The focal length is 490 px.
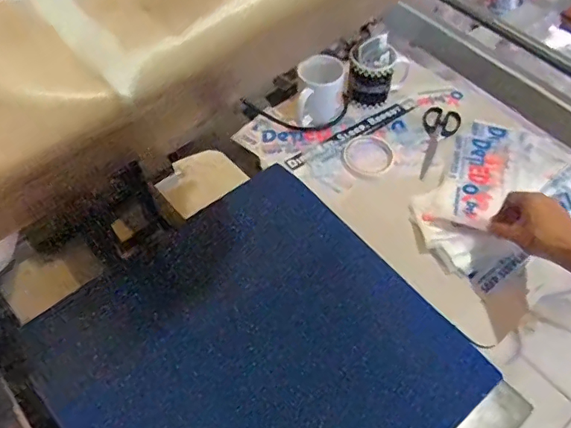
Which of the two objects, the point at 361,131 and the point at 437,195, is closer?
the point at 437,195

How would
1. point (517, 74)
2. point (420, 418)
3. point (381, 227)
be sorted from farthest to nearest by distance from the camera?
point (517, 74), point (381, 227), point (420, 418)

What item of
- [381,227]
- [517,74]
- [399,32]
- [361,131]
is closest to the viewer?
[381,227]

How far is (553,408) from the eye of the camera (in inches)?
51.26

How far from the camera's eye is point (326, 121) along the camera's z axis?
877mm

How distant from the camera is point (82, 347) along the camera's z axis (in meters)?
0.662

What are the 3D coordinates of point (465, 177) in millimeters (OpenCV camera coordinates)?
(293, -60, 804)

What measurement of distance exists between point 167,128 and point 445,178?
0.462 metres

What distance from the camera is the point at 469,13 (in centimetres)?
105.4

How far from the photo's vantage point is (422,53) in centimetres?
131.5

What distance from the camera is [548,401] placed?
4.303ft

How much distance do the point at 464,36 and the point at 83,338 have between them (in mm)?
994

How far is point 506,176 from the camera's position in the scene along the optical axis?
0.785 meters

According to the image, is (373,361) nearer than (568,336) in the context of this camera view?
Yes

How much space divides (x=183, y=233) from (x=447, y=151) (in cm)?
46.7

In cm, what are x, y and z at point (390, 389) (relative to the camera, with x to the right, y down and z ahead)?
(12.5, 20.9, 58.9)

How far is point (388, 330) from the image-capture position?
599mm

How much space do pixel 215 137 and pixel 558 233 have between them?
0.539 meters

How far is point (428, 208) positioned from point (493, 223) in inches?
4.26

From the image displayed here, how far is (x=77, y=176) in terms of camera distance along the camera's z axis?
691 millimetres

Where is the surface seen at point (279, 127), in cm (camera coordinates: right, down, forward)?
(-1.1, -15.4, 87.9)

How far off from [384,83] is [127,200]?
477mm

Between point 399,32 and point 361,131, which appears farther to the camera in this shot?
point 399,32
